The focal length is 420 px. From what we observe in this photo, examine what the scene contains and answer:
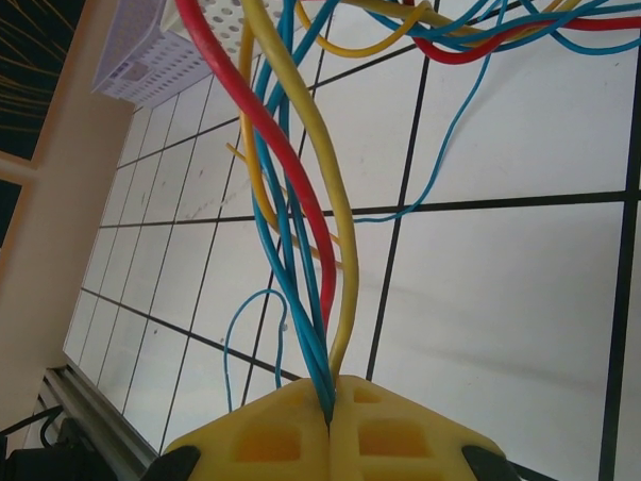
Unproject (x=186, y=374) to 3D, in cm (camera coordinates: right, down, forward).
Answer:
(-10.8, 10.8, 33.7)

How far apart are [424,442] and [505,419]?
10.8 centimetres

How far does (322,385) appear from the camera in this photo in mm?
78

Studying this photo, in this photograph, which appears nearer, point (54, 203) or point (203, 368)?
point (203, 368)

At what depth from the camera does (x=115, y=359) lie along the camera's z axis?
466 millimetres

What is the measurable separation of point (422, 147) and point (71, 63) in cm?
74.0

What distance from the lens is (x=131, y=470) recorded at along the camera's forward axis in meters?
0.363

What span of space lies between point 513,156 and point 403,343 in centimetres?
9.5

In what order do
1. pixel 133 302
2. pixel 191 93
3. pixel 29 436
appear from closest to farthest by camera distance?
1. pixel 133 302
2. pixel 191 93
3. pixel 29 436

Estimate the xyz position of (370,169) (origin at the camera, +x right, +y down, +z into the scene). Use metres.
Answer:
(0.029, -0.041, 0.243)

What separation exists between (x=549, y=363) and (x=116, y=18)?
0.683m

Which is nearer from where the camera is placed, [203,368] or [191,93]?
[203,368]

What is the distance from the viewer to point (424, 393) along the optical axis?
18.0 cm

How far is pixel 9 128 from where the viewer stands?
0.662 meters

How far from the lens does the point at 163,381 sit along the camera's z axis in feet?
1.199

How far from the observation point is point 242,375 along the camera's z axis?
28.0cm

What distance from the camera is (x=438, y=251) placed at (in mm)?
194

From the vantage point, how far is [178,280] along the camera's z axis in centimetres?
39.7

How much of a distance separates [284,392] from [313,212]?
0.036 meters

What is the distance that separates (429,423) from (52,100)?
0.829m

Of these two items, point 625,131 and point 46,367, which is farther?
point 46,367

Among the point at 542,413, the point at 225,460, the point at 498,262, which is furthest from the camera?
the point at 498,262

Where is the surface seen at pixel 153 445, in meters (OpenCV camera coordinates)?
(-0.140, 0.172, 0.347)
